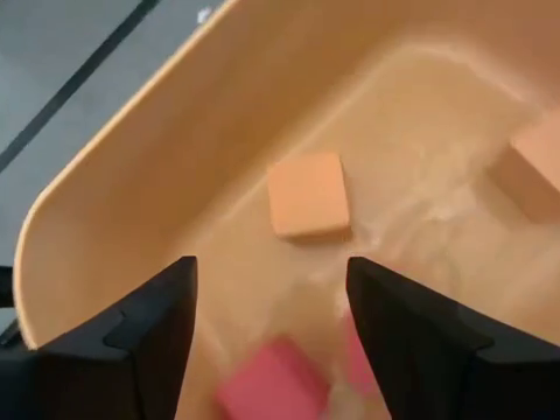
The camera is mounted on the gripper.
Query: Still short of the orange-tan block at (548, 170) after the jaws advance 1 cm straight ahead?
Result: Yes.
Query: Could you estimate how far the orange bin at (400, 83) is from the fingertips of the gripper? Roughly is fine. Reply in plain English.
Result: It's 11 cm.
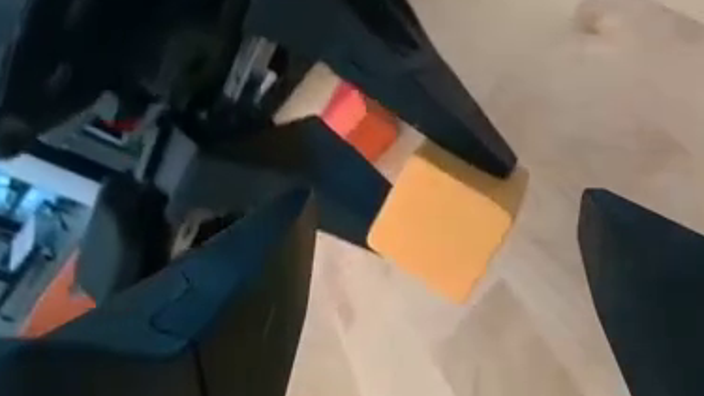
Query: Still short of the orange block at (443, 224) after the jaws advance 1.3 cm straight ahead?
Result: Yes.
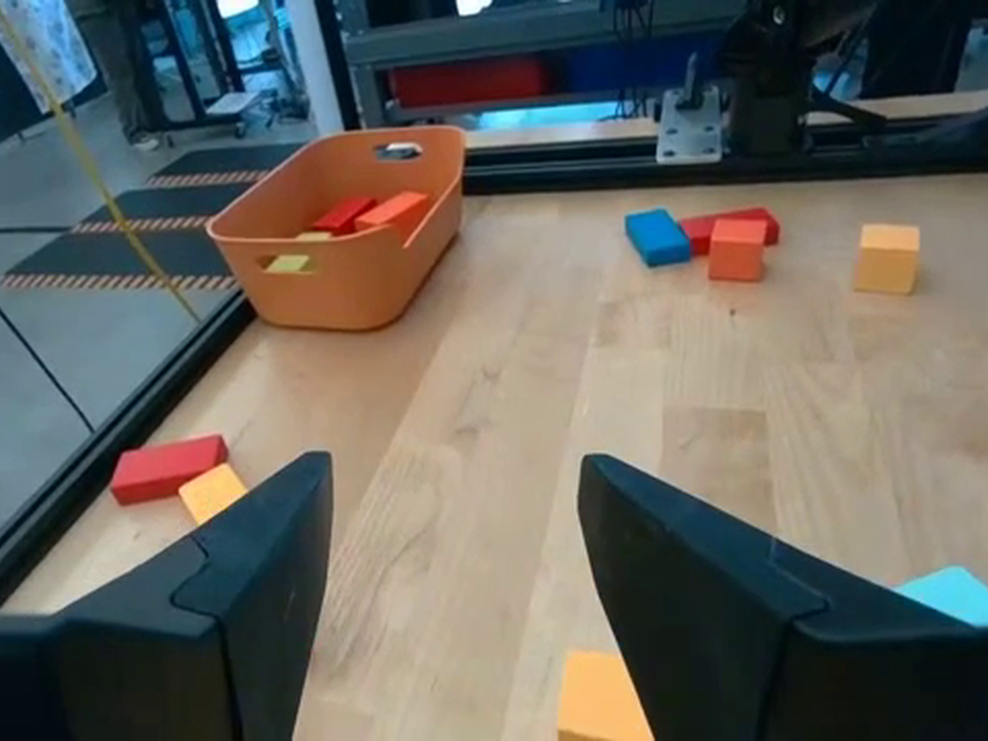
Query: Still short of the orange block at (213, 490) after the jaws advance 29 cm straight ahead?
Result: No.
